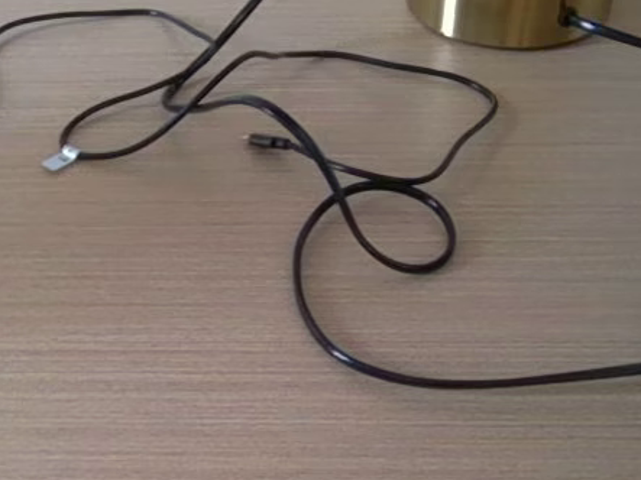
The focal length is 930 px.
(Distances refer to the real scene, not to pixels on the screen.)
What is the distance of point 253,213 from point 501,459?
166mm

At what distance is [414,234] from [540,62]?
164mm

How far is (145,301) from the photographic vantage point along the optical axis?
1.274ft

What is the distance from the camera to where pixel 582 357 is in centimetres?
37.2

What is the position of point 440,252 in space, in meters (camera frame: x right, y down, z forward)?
(0.052, 0.006, 0.416)

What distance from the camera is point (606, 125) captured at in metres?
0.49

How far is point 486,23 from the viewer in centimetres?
53.9

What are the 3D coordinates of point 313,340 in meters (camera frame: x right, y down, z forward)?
(-0.003, 0.041, 0.374)

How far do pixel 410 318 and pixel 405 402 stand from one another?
0.04m

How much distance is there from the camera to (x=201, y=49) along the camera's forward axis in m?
0.55

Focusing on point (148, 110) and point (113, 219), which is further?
point (148, 110)

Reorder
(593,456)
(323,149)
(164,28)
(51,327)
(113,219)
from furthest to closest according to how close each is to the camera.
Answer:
(164,28), (323,149), (113,219), (51,327), (593,456)

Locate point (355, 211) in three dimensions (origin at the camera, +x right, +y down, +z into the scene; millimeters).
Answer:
(15, -12, 435)

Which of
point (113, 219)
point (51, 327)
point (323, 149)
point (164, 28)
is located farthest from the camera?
point (164, 28)

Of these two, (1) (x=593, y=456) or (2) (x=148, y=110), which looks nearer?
(1) (x=593, y=456)

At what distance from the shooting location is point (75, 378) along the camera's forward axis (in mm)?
354

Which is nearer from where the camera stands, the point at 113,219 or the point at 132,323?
the point at 132,323

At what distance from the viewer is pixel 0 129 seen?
1.582 feet

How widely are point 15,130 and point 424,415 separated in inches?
10.51

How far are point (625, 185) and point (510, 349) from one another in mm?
125

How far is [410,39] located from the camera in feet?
1.82

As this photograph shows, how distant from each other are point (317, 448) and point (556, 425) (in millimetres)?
89

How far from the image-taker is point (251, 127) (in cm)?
48.5
